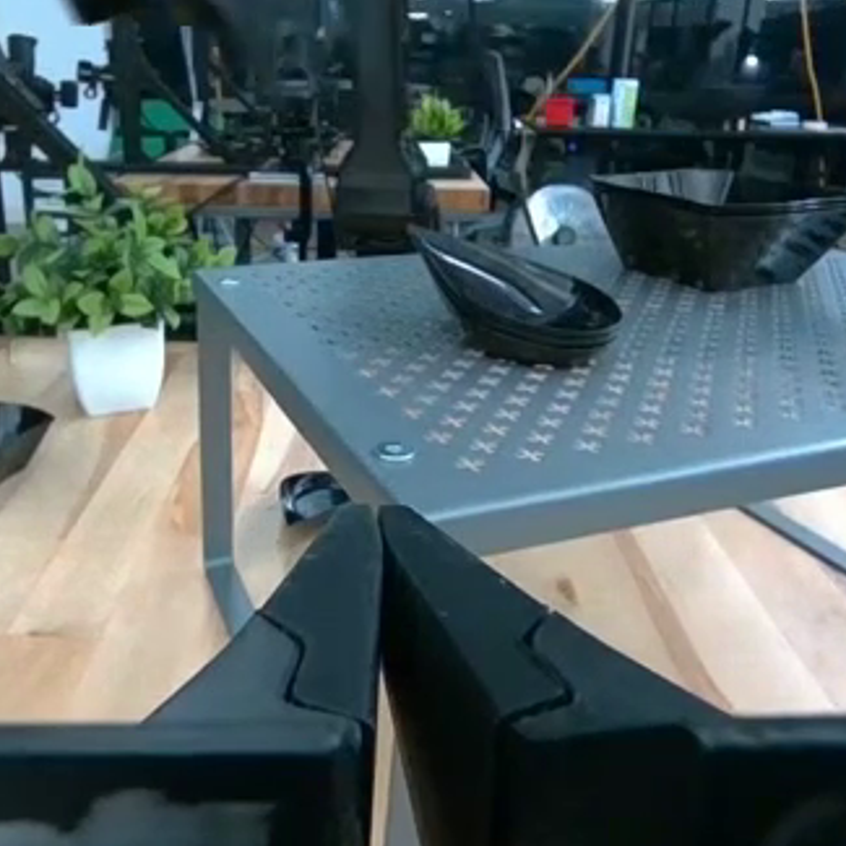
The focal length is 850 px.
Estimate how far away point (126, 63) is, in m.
2.10
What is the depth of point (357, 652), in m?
0.07
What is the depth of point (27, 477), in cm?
51.6
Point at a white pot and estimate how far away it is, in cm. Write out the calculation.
Location: (118, 357)
Edges: (71, 373), (162, 365)
Apparent span = √((162 - 71)² + (373 - 365)²) = 91 px
True span ≈ 6.2 cm
Depth = focal length × true span / apparent span = 850 × 6.2 / 91 = 57.9 cm
